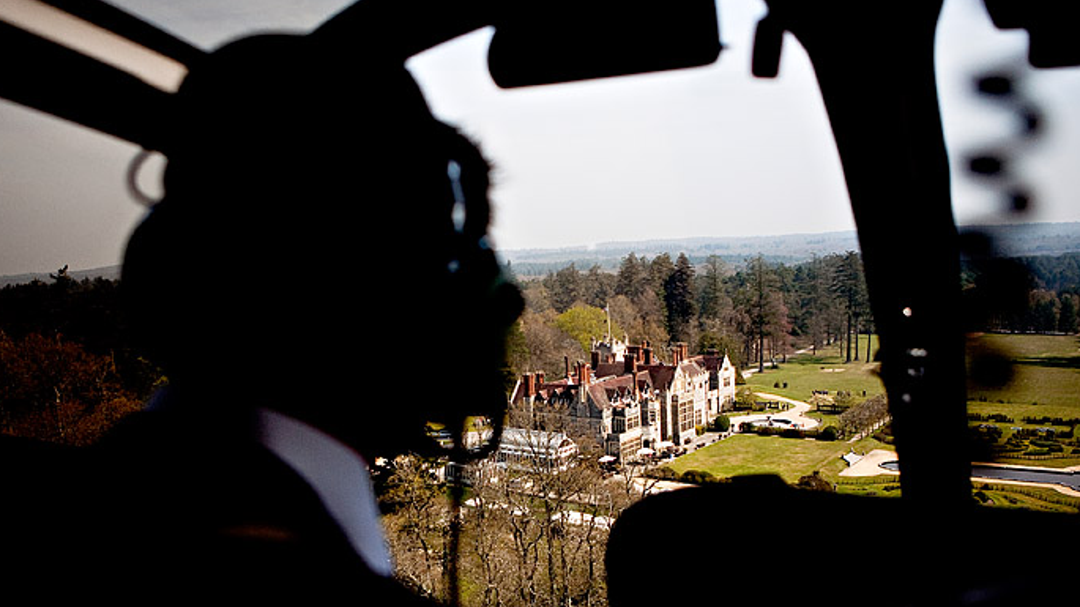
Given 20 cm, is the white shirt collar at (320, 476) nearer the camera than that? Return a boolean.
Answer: false
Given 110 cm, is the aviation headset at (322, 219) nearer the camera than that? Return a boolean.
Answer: true
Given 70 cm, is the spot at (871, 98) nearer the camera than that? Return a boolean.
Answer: true
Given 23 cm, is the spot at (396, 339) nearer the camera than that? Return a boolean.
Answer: false
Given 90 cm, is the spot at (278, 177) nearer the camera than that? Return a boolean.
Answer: true
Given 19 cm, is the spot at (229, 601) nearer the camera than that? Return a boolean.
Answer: false
